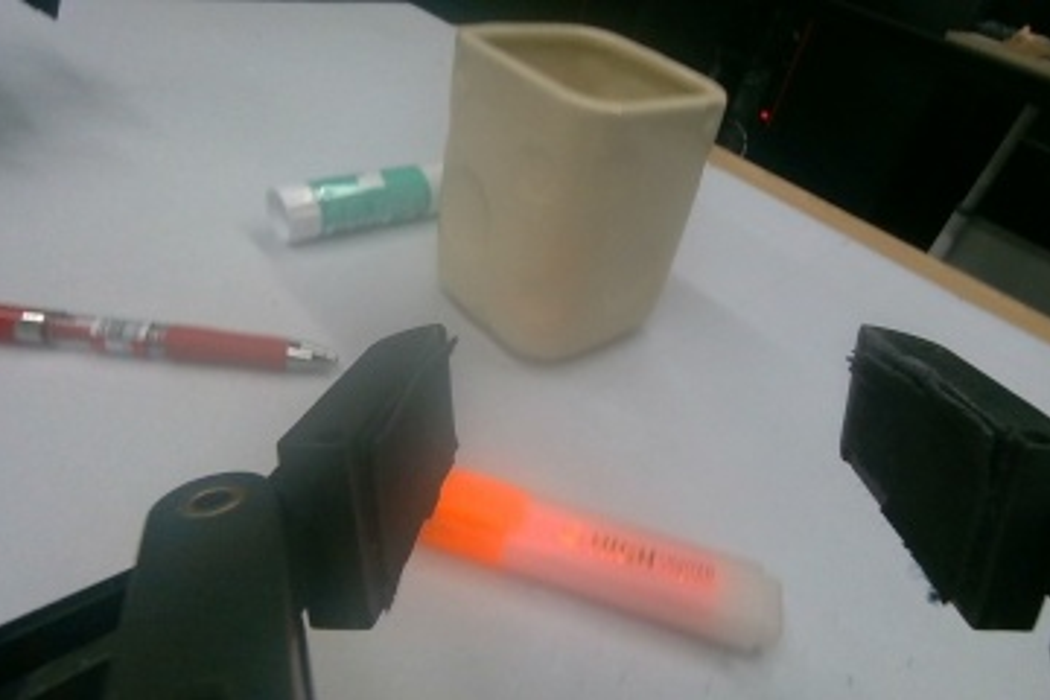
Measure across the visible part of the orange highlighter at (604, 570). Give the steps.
Actual size ≈ 2.1 cm
Endpoints: (595, 598), (620, 524)
Size in the image = √((620 − 595)² + (598 − 524)²) = 78 px
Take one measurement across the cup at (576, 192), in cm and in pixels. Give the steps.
Actual size ≈ 9.3 cm
Endpoints: (445, 180), (689, 204)
Size in the image = √((689 − 445)² + (204 − 180)²) = 245 px
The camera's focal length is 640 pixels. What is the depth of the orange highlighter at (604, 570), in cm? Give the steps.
Distance = focal length × actual size / size in the image = 640 × 2.1 / 78 = 17.2 cm
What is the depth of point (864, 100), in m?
1.56
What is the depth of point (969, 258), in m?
1.54
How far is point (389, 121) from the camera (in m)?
0.41
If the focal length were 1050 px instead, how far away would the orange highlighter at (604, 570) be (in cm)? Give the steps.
Distance = focal length × actual size / size in the image = 1050 × 2.1 / 78 = 28.3 cm
